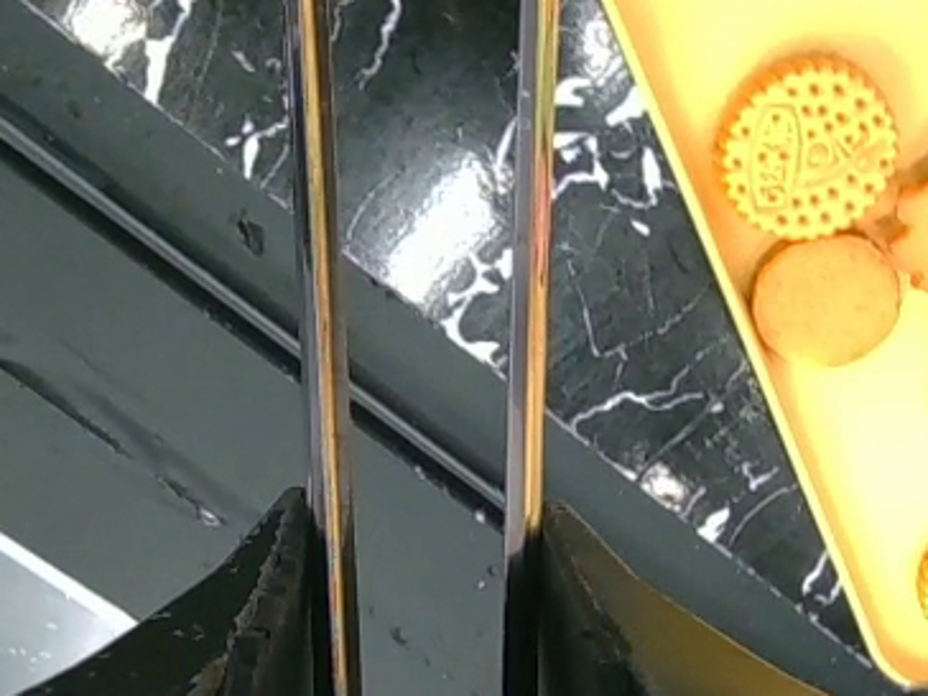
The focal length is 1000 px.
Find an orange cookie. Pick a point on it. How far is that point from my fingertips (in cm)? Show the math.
Where the fingertips would meet: at (428, 513), depth ≈ 14.9 cm
Orange cookie: at (806, 136), depth ≈ 26.6 cm
Forward = object depth − fingertip depth = 26.6 − 14.9 = 11.7 cm
Right of the fingertips ≈ 10.0 cm
Down from the fingertips ≈ -8.5 cm
Straight-line distance = √(forward² + right² + down²) = √(11.7² + 10.0² + (-8.5)²) = 17.6 cm
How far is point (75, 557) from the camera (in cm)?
35.5
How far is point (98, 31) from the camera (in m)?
0.279
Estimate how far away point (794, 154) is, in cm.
26.8
